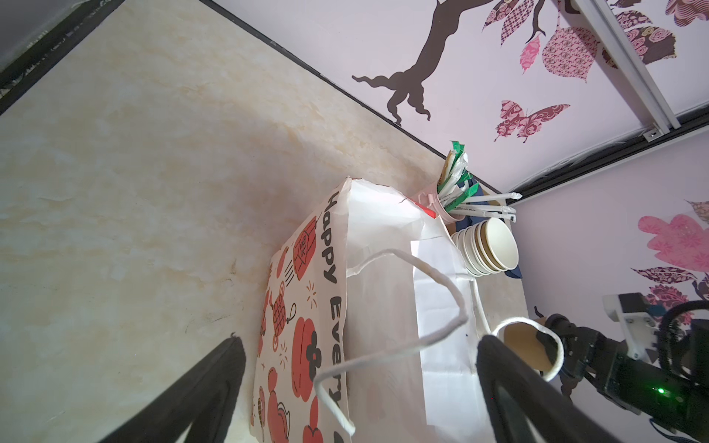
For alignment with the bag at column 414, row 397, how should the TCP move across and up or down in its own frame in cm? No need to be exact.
5 to the right, 16 down
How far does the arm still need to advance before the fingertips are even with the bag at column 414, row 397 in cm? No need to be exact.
7
